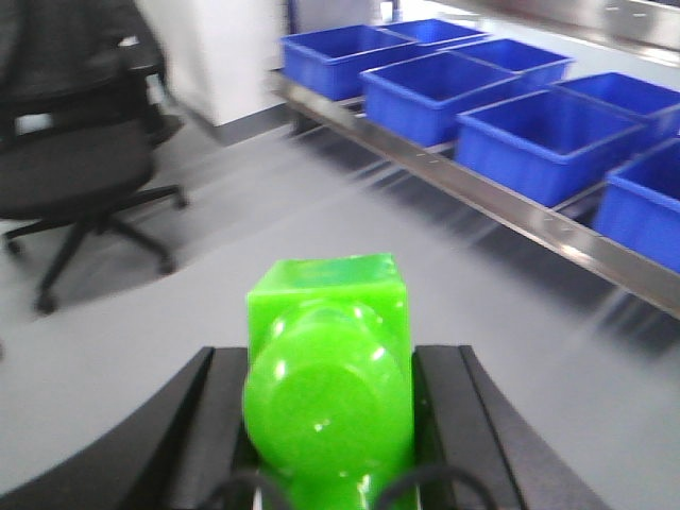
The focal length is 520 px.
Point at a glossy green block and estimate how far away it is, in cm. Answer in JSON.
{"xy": [330, 308], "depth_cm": 10.2}
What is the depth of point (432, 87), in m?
2.022
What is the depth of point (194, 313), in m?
1.620
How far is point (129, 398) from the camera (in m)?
1.394
